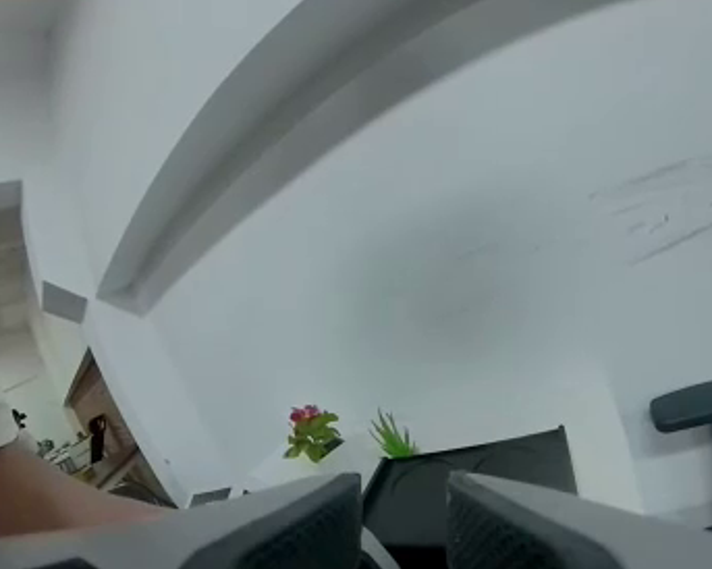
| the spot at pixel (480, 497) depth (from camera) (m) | 0.075 |
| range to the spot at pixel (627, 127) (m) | 0.316 |
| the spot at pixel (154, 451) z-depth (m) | 1.052 |
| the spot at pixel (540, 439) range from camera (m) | 0.286 |
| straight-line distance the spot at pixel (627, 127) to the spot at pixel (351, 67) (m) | 0.442 |
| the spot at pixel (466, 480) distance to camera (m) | 0.087 |
